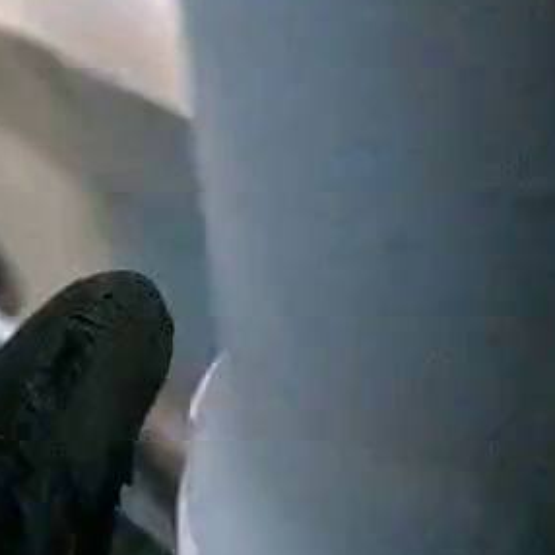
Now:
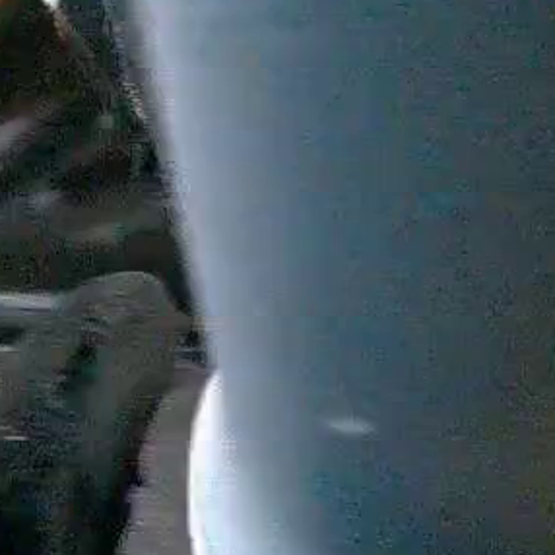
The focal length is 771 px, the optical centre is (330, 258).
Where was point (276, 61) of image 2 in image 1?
moved
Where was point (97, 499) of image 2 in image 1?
on the gripper
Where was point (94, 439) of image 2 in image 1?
on the gripper
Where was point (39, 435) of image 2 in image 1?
on the gripper
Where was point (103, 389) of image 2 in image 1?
on the gripper
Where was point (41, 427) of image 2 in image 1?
on the gripper
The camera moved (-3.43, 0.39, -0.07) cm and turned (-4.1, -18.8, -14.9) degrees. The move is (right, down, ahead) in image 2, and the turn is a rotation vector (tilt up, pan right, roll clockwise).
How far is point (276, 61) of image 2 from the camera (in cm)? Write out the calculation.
In image 1: it moved, so can't triangulate
Estimated depth ≈ 4.3 cm
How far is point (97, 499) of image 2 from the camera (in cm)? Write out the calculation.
In image 1: it moves with the camera, so can't triangulate
Estimated depth ≈ 7.7 cm
